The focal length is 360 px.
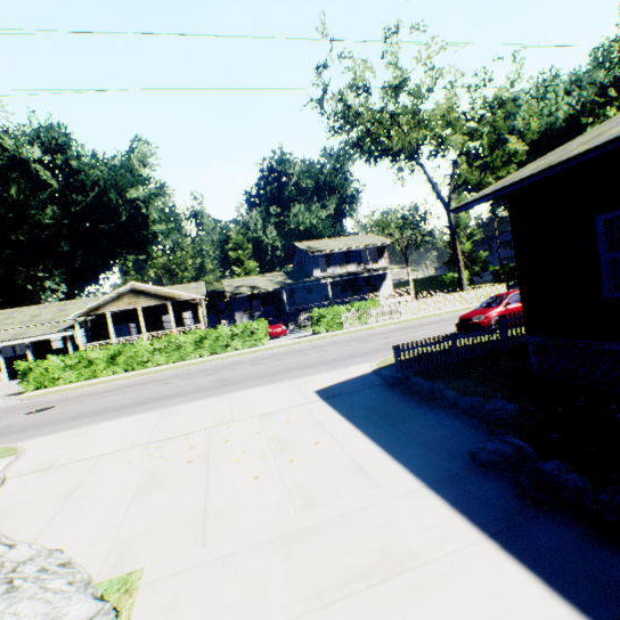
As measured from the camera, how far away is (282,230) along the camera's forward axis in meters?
63.2

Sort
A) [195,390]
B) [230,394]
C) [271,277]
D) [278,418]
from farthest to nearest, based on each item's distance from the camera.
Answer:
[271,277] → [195,390] → [230,394] → [278,418]

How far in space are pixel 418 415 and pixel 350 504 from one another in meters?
3.37

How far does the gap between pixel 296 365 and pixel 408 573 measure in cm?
1275

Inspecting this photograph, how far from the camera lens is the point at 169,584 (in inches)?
161

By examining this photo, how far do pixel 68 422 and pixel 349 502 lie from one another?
39.4 feet

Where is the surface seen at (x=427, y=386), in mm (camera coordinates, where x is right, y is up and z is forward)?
(2824, -1840, 8498)

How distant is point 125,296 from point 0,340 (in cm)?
1005

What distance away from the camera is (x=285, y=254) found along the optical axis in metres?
65.1

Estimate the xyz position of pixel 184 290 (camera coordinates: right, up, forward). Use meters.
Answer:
(-13.92, 2.15, 41.45)

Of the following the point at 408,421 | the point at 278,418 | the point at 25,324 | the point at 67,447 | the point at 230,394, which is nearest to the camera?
the point at 408,421

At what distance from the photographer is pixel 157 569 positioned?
4.39 metres

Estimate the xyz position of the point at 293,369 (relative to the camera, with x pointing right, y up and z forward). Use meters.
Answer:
(-0.66, -2.54, 15.32)

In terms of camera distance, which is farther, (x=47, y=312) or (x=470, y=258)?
(x=470, y=258)

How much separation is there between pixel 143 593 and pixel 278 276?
4367cm

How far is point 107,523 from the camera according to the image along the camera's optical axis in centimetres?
568

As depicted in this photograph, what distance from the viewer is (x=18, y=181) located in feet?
174

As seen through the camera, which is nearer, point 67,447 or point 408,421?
point 408,421

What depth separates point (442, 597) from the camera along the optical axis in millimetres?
3226

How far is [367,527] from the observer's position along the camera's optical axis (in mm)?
4420

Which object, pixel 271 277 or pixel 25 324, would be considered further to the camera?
pixel 271 277

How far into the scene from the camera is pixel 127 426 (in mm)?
10837

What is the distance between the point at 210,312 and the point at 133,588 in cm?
5975
